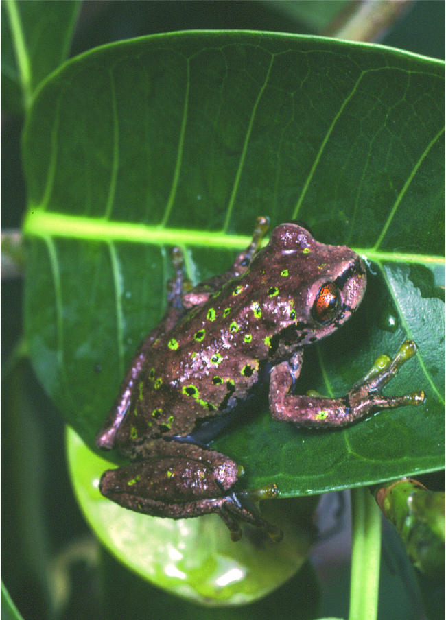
point-to-point distance the frog at 230,370–the glossy leaf at 192,542 (mm):
18
est. length of the frog at 230,370 (mm):
32
